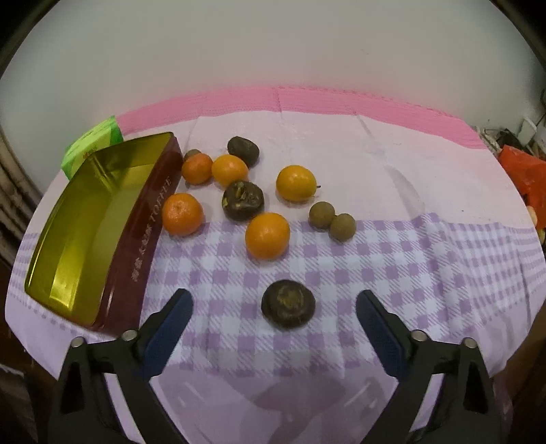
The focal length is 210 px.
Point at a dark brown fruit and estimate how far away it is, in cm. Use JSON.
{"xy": [288, 304], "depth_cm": 14.3}
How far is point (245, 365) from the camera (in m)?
0.14
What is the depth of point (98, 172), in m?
0.25
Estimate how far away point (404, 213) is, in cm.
21.9
